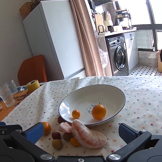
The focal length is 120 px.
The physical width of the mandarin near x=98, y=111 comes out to 4 cm.
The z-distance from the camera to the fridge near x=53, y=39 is 101 cm.
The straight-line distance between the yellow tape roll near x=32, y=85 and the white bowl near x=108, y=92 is 46 cm.
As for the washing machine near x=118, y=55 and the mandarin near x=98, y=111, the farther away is the washing machine.
